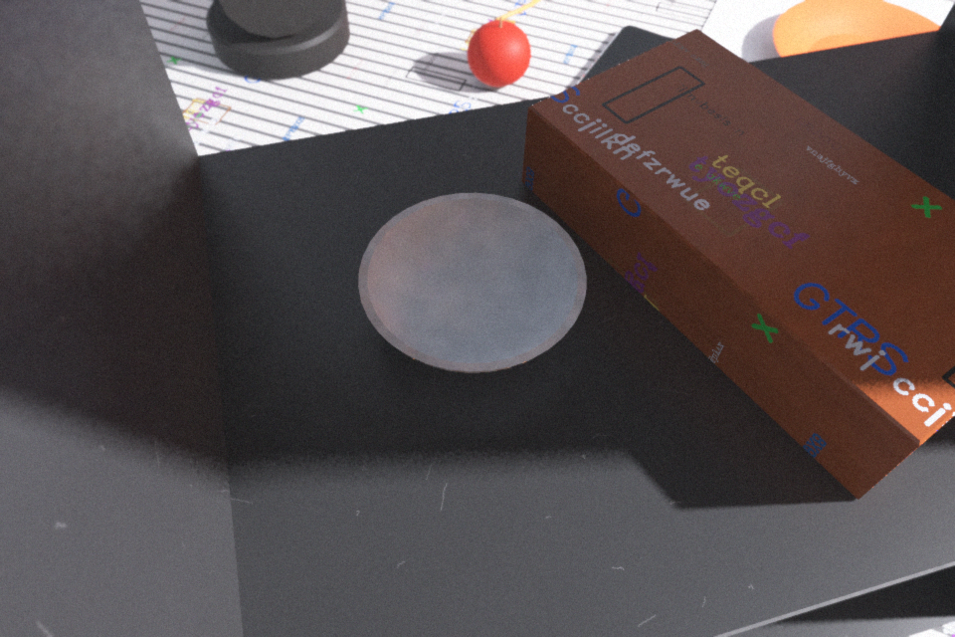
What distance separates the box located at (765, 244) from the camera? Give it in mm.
237
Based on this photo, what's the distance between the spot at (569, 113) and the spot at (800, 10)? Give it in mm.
633
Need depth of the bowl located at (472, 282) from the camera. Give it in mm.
270
